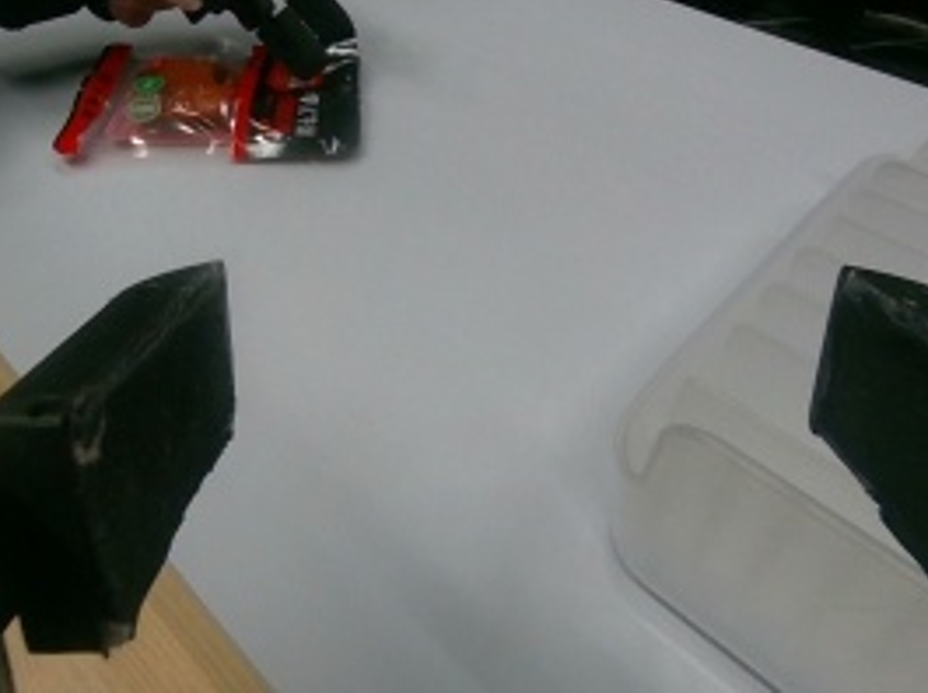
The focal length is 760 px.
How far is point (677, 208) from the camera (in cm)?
38.0
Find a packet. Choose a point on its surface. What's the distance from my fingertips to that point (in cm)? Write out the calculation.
Where the fingertips would meet: pixel (506, 331), depth ≈ 11.2 cm
Packet: pixel (218, 103), depth ≈ 41.2 cm
Forward = object depth - fingertip depth = 41.2 - 11.2 = 30.0 cm
Right of the fingertips ≈ -13.2 cm
Down from the fingertips ≈ -10.2 cm
Straight-line distance = √(forward² + right² + down²) = √(30.0² + (-13.2)² + (-10.2)²) = 34.3 cm
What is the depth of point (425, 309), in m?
0.33
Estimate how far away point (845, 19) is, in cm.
179.8
